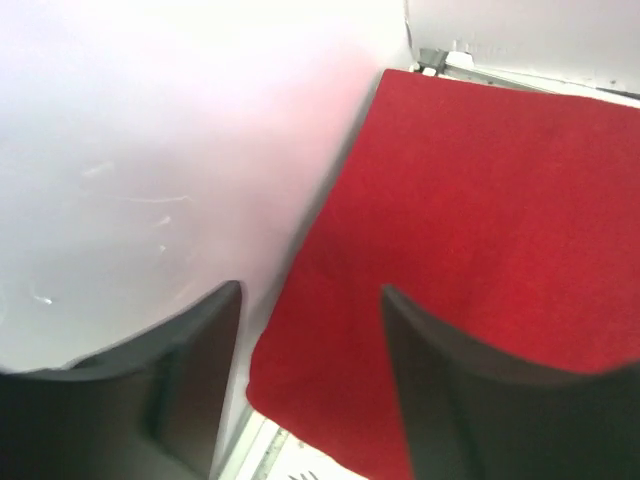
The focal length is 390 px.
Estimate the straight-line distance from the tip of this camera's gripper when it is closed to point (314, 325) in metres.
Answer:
0.08

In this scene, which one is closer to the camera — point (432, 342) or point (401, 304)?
point (432, 342)

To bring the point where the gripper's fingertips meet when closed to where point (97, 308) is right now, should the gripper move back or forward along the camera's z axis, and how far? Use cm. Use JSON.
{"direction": "back", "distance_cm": 2.1}

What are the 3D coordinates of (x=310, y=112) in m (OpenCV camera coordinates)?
(-0.001, -0.065, 0.193)

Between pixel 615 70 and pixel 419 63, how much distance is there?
11.0 cm

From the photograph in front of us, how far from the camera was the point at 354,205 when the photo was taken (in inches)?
8.95

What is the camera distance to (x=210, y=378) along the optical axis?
0.10 meters

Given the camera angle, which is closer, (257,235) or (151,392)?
(151,392)

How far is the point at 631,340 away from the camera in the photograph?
17.3cm

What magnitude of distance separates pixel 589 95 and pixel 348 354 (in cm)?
20.5

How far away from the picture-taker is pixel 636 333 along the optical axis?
0.17 meters

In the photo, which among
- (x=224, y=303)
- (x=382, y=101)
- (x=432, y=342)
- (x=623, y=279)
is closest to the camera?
(x=432, y=342)

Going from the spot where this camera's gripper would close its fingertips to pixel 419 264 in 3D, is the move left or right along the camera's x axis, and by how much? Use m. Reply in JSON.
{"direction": "right", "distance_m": 0.058}

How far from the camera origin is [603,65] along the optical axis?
0.704 feet

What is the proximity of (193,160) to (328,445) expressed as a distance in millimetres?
157

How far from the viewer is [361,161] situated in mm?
233

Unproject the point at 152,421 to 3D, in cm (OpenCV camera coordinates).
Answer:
(-2.7, 3.0, 6.5)

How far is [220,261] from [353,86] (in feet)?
0.40

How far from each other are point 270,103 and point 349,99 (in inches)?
2.80

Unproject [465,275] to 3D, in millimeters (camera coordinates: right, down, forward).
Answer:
(77, 16, 197)

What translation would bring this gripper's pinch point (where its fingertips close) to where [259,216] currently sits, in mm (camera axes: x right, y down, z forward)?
(-24, -31, 40)

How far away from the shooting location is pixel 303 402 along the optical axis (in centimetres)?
21.5

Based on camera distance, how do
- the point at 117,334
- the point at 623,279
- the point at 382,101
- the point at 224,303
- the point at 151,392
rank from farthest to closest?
the point at 382,101 > the point at 623,279 > the point at 117,334 > the point at 224,303 > the point at 151,392

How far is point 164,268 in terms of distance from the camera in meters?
0.15

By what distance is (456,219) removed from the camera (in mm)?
207

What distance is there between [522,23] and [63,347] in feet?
0.86

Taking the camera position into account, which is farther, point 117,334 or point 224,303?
point 117,334
